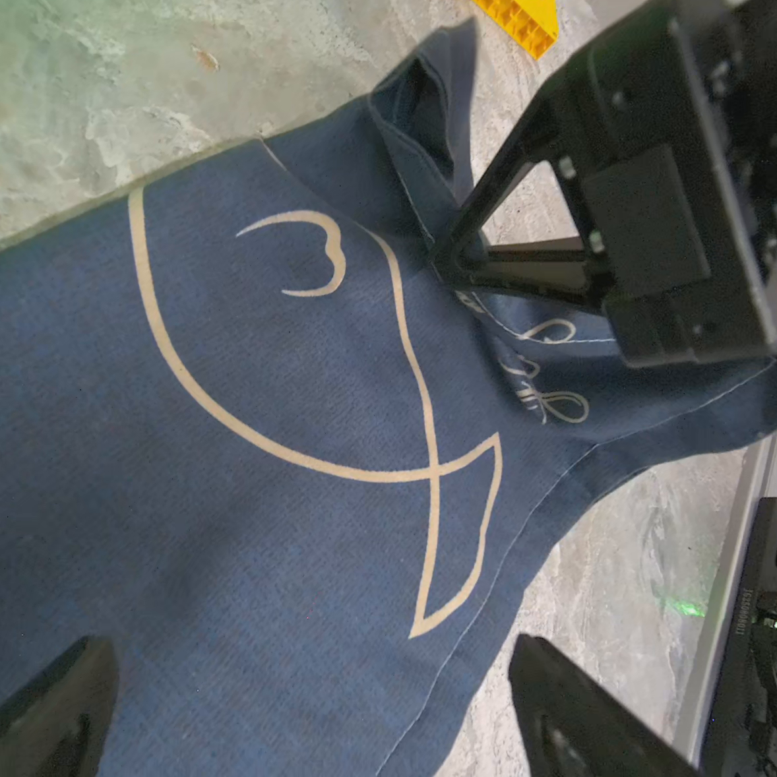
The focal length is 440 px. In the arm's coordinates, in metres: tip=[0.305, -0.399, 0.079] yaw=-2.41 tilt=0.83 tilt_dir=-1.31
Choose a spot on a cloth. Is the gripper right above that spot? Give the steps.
Cloth: pixel (190, 435)
Spot straight below the gripper: (244, 592)
Error right in the image: about -0.022 m
Error up in the image: about 0.048 m
Image right, in the arm's axes = (cos(yaw), sin(yaw)) = (cos(-2.41), sin(-2.41)) = (-0.744, -0.668)
Image up, in the arm's axes = (-sin(yaw), cos(yaw)) = (0.668, -0.744)
Move = error right * image right + error up * image up = -0.022 * (-0.744, -0.668) + 0.048 * (0.668, -0.744) = (0.048, -0.021) m
Goal = tip + move = (0.305, -0.399) + (0.048, -0.021) = (0.353, -0.420) m
Distance to move = sqrt(0.048^2 + (-0.021)^2) = 0.052 m
Lined up (within 0.02 m)? 0.052 >= 0.02, so no
